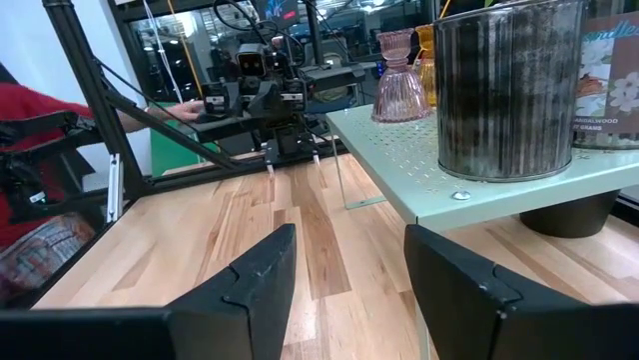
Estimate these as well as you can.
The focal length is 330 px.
the pink holder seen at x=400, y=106 offset left or right of the jaws (inches; use signs: + is right) = 2.8
the pink holder distance along gripper axis (inches) = 10.5
the pink holder vertical offset from gripper line, end-effector frame (inches; count down as positive) = -0.4
